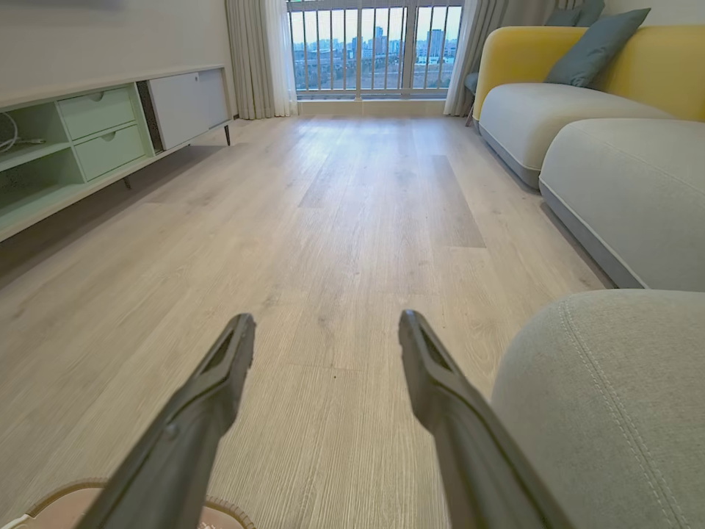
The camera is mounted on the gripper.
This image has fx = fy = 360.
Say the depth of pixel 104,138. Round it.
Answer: 1.41 metres
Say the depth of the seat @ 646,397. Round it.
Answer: 0.33 metres
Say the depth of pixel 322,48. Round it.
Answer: 3.52 metres
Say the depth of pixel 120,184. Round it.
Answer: 1.91 metres
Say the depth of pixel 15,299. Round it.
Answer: 1.02 metres
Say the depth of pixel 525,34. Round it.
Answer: 2.44 metres
